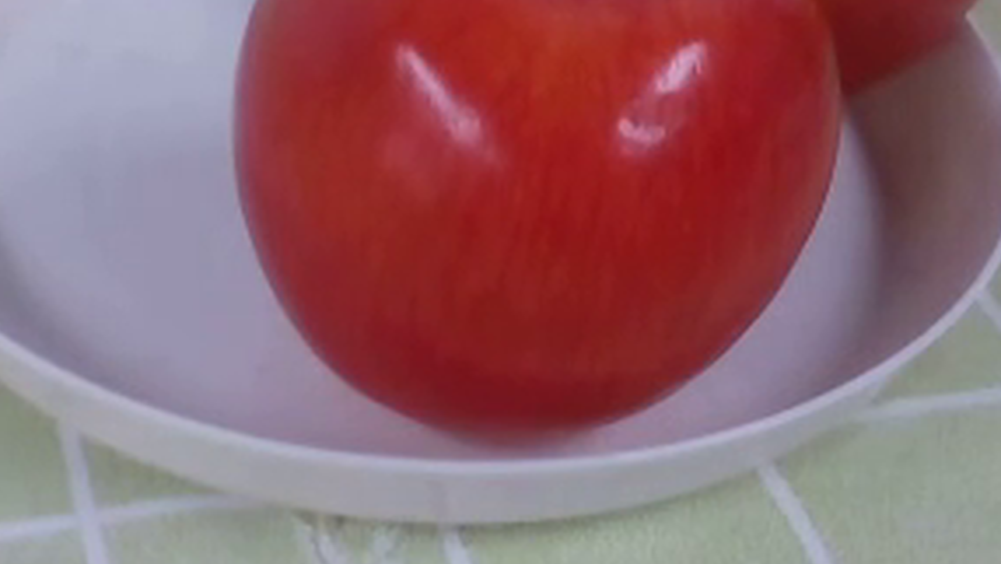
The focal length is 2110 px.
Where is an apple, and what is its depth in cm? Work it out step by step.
Pixel: (540, 82)
Edges: (238, 193), (826, 46)
Span in the image = sqrt((826 - 238)^2 + (193 - 46)^2) = 606 px
Physical span ≈ 7.8 cm
Distance = focal length * physical span / span in the image = 2110 * 7.8 / 606 = 27.2 cm
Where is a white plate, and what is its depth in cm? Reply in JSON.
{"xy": [33, 57], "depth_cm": 36.7}
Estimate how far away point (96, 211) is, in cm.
33.9
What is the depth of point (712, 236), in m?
0.261
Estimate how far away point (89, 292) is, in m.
0.325
